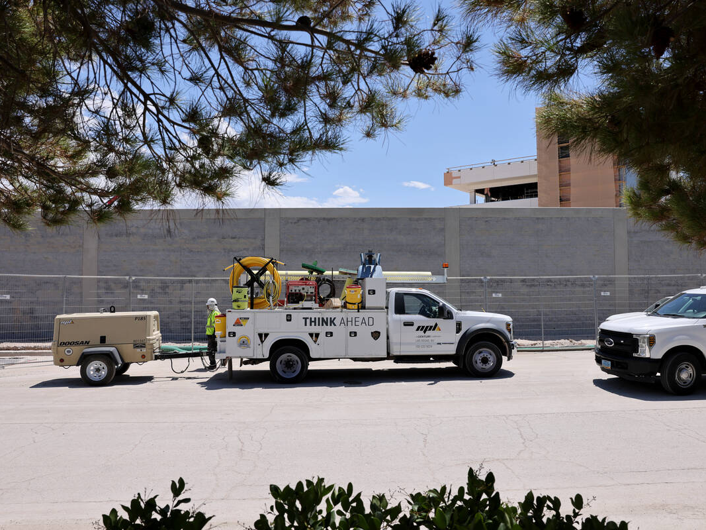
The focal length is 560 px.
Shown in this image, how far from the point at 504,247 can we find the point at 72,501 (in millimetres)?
18195

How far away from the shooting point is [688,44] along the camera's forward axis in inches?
142

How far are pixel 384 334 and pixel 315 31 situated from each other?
326 inches

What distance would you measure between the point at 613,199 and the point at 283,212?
48.4 m

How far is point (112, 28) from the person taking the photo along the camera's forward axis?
520 centimetres

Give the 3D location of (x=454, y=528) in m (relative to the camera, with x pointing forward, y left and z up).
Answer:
(2.63, -0.48, -1.25)

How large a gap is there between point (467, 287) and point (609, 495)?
49.6 ft

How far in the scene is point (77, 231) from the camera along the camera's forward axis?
818 inches

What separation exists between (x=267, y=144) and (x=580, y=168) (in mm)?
62265

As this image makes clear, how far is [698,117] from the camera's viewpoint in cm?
383

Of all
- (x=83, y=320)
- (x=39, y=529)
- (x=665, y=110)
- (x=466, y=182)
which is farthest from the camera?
(x=466, y=182)

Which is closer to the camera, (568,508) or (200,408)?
(568,508)

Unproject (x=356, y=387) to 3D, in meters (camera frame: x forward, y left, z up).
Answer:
(11.73, -0.07, -2.56)

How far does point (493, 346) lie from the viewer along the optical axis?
495 inches

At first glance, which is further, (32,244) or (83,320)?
(32,244)

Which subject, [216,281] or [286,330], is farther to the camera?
[216,281]

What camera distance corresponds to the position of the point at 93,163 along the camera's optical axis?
606 centimetres

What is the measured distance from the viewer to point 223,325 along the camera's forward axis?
40.3 feet

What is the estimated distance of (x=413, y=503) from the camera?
3063 mm

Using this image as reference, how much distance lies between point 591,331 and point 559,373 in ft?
27.0

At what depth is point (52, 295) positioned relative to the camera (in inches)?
781

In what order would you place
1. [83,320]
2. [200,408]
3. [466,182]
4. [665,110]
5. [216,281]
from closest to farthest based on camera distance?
[665,110] < [200,408] < [83,320] < [216,281] < [466,182]

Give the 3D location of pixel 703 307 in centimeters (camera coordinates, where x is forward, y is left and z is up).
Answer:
(1067, -682, -83)
